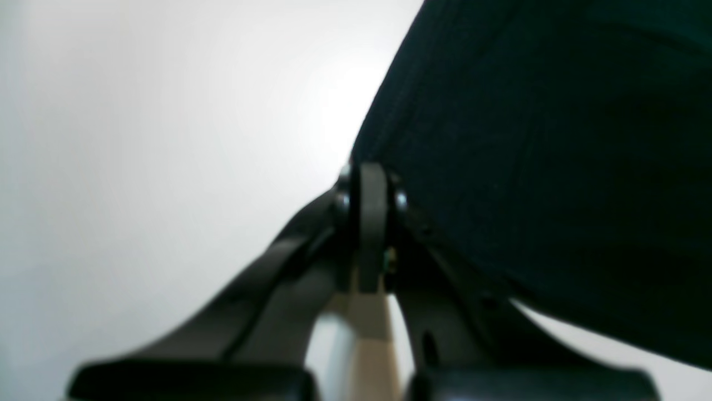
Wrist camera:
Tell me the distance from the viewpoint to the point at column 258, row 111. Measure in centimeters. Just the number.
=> 13.4
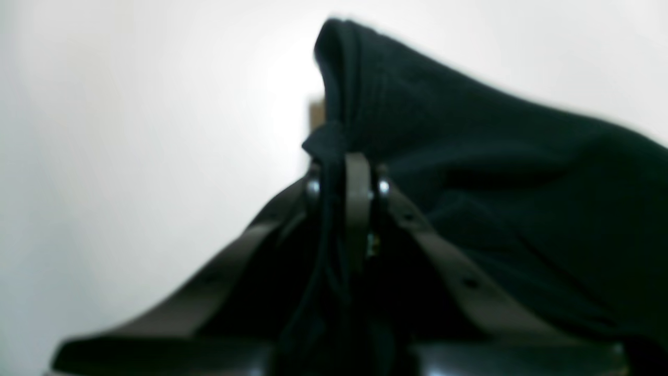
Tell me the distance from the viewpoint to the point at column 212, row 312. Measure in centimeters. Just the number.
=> 5.2
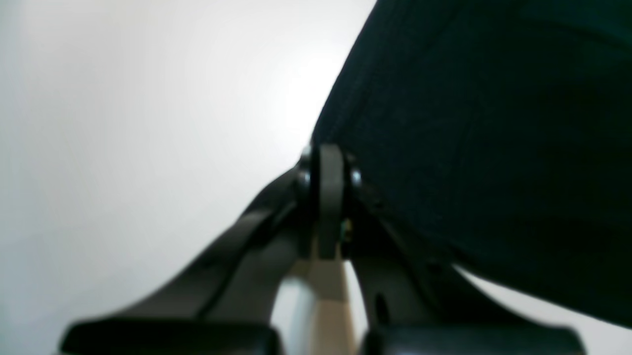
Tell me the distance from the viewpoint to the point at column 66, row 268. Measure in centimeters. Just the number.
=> 11.0
